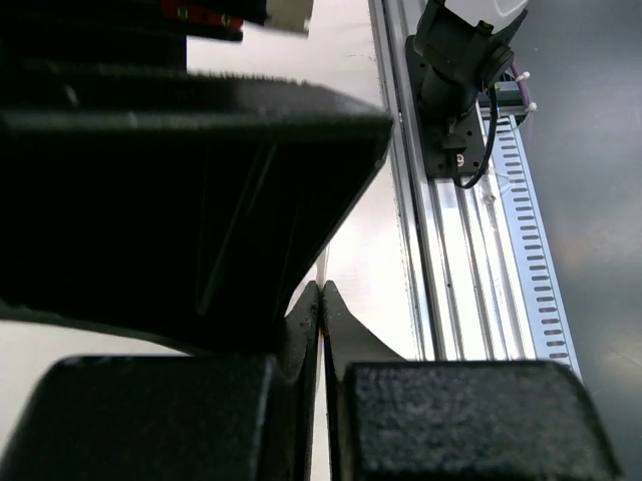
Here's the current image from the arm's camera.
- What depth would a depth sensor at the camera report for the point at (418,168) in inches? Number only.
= 17.6
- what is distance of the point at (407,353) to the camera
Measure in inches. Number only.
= 15.2
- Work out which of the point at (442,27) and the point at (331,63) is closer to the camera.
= point at (442,27)
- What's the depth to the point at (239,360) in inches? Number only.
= 1.3
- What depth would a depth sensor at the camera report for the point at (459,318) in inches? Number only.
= 15.5
